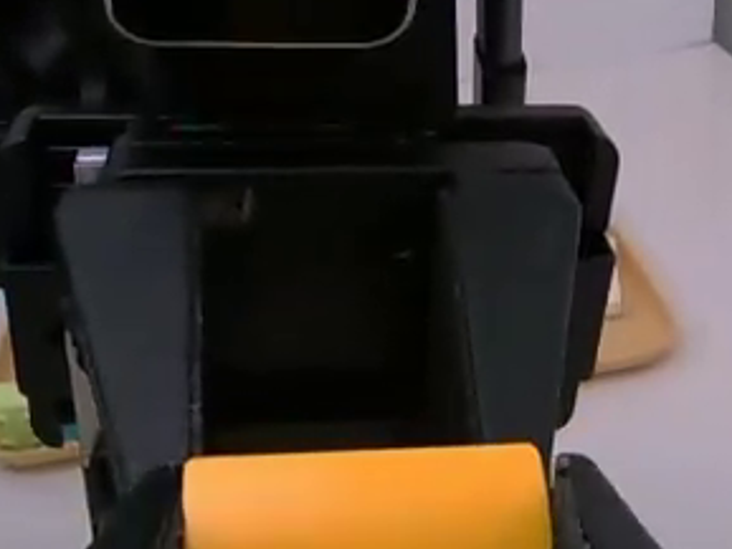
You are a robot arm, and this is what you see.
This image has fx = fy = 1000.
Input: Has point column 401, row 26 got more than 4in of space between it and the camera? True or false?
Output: true
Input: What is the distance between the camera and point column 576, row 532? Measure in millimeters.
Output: about 80mm
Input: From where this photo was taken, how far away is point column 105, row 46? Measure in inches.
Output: about 8.5in
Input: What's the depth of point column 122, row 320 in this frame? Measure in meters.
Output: about 0.128m
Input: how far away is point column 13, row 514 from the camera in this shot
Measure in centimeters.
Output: about 49.2cm
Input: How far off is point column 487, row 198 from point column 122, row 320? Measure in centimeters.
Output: about 5.5cm
